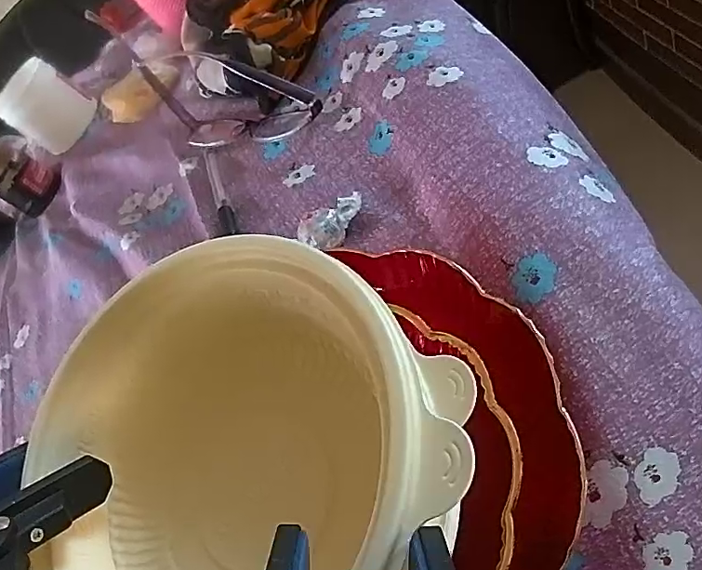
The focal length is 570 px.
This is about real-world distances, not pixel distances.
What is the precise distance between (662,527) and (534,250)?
0.12 m

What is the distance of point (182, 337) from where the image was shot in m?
0.20

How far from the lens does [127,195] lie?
18.48 inches

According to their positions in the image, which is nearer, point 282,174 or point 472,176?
point 472,176

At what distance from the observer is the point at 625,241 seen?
222 millimetres

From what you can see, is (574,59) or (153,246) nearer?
(153,246)

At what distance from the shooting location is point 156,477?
0.630ft

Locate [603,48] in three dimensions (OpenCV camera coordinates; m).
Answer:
(0.569, -0.568, 1.151)

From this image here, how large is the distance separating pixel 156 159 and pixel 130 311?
31.0 cm

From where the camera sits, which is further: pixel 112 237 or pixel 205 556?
pixel 112 237

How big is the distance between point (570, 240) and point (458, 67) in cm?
14.6

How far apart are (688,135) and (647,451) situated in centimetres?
109.0

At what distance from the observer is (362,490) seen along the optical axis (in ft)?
0.52

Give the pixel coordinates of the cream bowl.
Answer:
(222,421)

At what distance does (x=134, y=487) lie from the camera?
189mm

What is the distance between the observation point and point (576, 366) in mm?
201

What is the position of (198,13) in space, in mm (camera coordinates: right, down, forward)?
(-126, -235, 435)

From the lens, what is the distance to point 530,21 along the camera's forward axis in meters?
1.14
